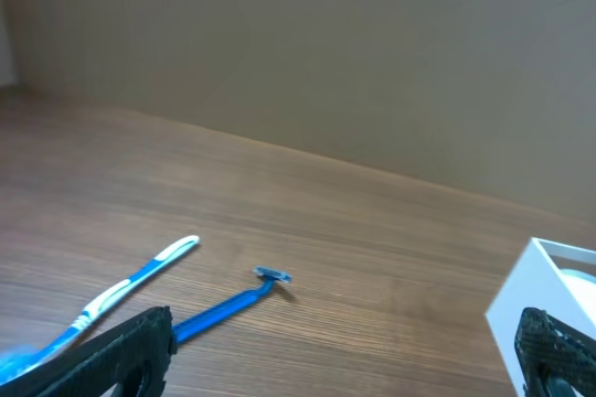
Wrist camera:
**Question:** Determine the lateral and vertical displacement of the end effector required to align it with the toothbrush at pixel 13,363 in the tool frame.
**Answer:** Go 20.3 centimeters left and 11.4 centimeters down.

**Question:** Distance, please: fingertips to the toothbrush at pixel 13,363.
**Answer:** Distance is 24.6 centimeters.

